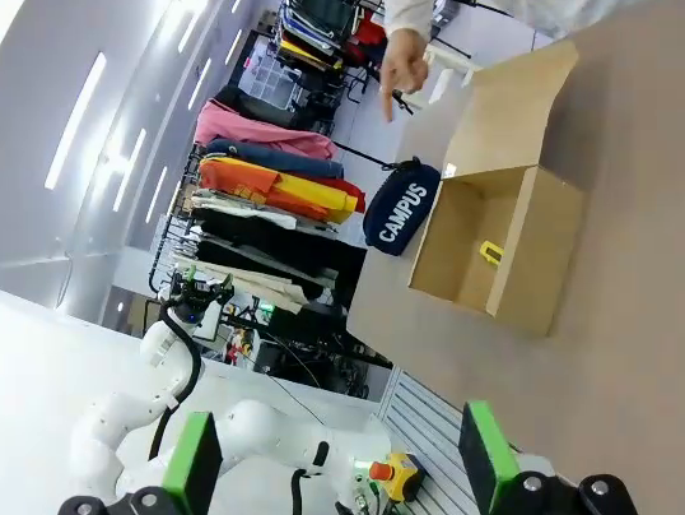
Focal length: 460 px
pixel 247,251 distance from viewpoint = 2.13 meters
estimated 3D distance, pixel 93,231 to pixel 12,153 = 2.22 meters
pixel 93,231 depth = 4.28 meters
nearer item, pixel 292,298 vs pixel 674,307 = Pixel 674,307
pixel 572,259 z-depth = 0.51 meters
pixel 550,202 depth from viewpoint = 0.49 meters
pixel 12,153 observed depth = 2.17 meters
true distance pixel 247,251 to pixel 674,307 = 1.93 meters
